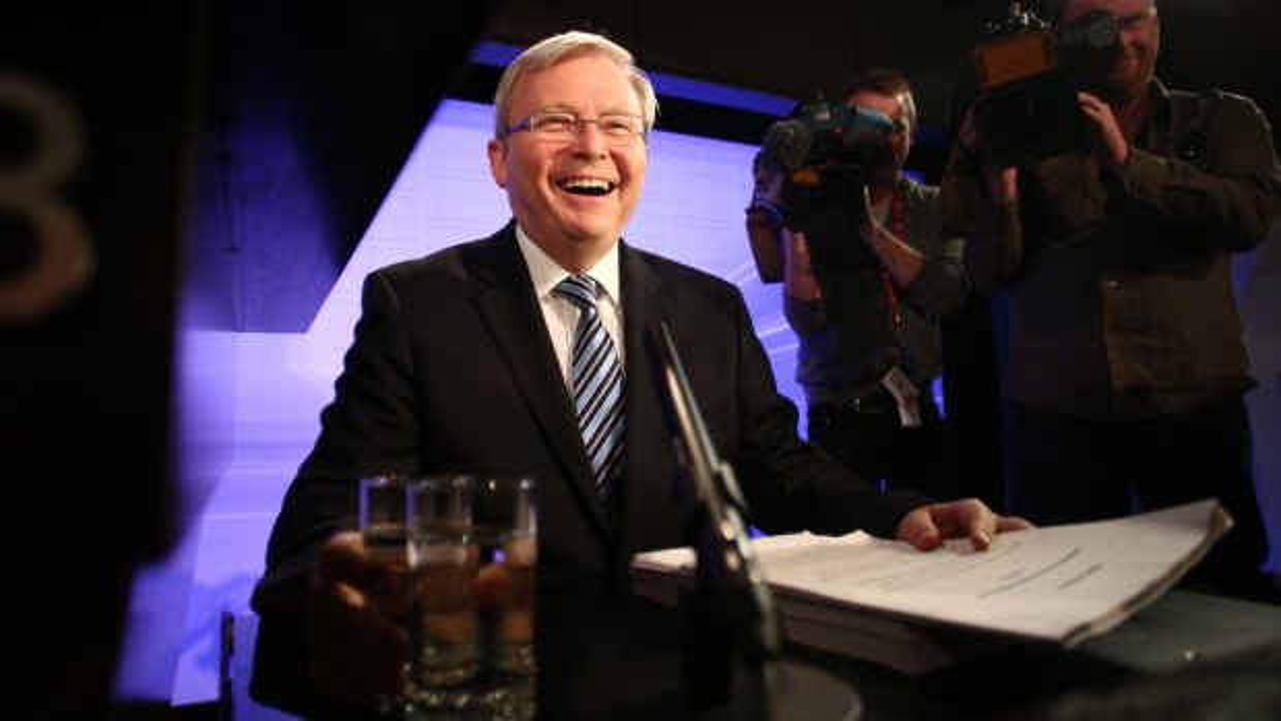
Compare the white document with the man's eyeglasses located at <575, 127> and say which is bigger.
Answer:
my pick is the white document
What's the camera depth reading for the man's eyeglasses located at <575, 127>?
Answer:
Roughly 105.5 centimetres.
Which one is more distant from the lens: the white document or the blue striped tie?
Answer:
Farther: the blue striped tie
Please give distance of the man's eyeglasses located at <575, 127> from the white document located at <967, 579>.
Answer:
I get 69.7 centimetres.
